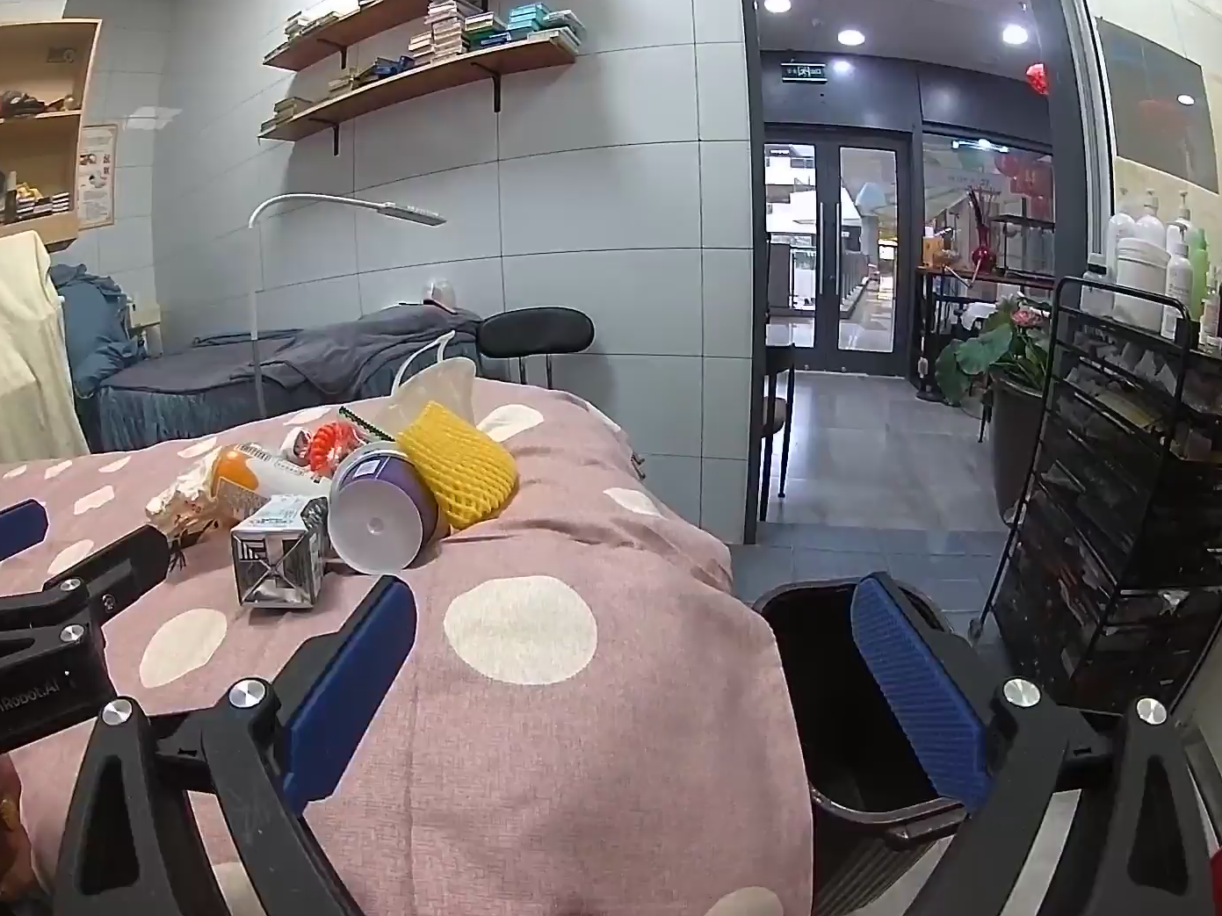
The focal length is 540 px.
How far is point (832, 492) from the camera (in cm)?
227.9
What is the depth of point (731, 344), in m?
1.446
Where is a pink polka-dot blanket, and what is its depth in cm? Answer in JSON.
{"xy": [568, 806], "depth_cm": 15.9}
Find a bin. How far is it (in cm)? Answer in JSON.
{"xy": [880, 778], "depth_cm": 52.4}
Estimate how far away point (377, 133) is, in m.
1.491
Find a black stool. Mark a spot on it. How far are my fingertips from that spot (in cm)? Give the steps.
Where the fingertips would meet: pixel (640, 580), depth ≈ 12.9 cm
Black stool: pixel (544, 330), depth ≈ 145.3 cm
Ahead = object depth - fingertip depth = 145.3 - 12.9 = 132.4 cm
Right of the fingertips ≈ -25.2 cm
Down from the fingertips ≈ -31.2 cm
Total distance = sqrt(ahead^2 + right^2 + down^2) = sqrt(132.4^2 + (-25.2)^2 + (-31.2)^2) = 138.3 cm
